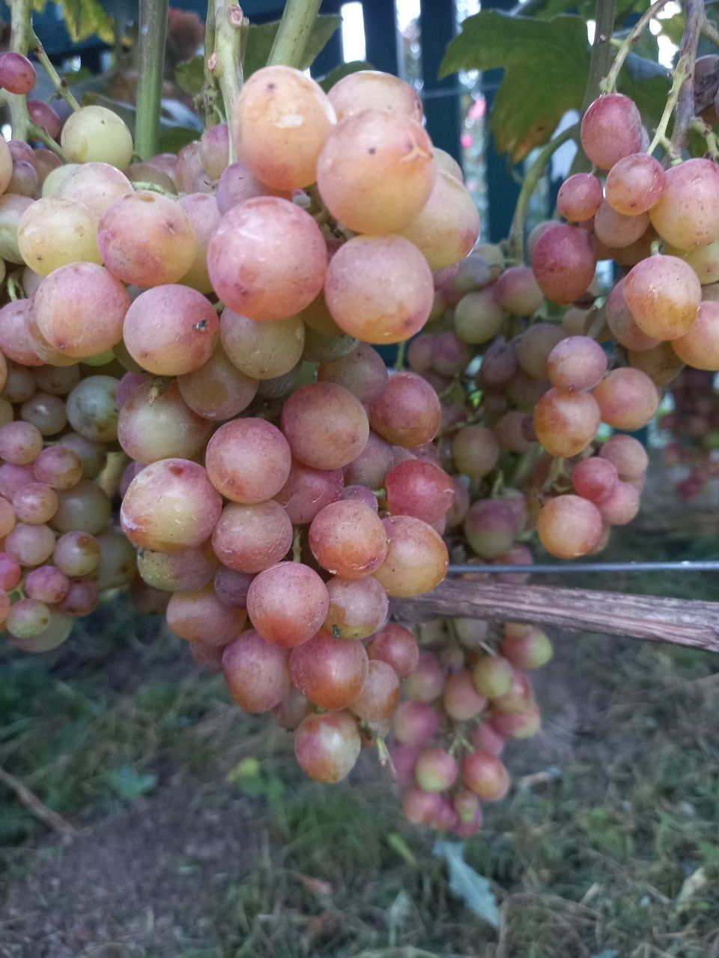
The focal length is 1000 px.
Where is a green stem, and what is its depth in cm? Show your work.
Pixel: (531, 187)
Endpoints: (512, 251), (574, 123)
Size in the image = sqrt((574 - 512)^2 + (251 - 123)^2) = 142 px
Physical size: about 5.0 cm
Distance from the camera = focal length * physical size / size in the image = 1000 * 5.0 / 142 = 35.2 cm
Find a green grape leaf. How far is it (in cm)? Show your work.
Pixel: (526, 72)
Endpoints: (493, 10), (552, 132)
Size in the image = sqrt((552 - 493)^2 + (132 - 10)^2) = 136 px
Physical size: about 5.0 cm
Distance from the camera = focal length * physical size / size in the image = 1000 * 5.0 / 136 = 36.8 cm
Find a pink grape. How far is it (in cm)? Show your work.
Pixel: (260, 260)
Endpoints: (264, 197), (270, 319)
Size in the image = sqrt((270 - 264)^2 + (319 - 197)^2) = 122 px
Physical size: about 2.3 cm
Distance from the camera = focal length * physical size / size in the image = 1000 * 2.3 / 122 = 18.9 cm
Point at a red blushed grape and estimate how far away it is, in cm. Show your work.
Pixel: (376, 171)
Endpoints: (355, 232), (396, 114)
Size in the image = sqrt((396 - 355)^2 + (232 - 114)^2) = 125 px
Physical size: about 2.3 cm
Distance from the camera = focal length * physical size / size in the image = 1000 * 2.3 / 125 = 18.4 cm
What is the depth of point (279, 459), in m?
0.213
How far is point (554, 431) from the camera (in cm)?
27.5
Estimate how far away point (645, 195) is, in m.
0.241
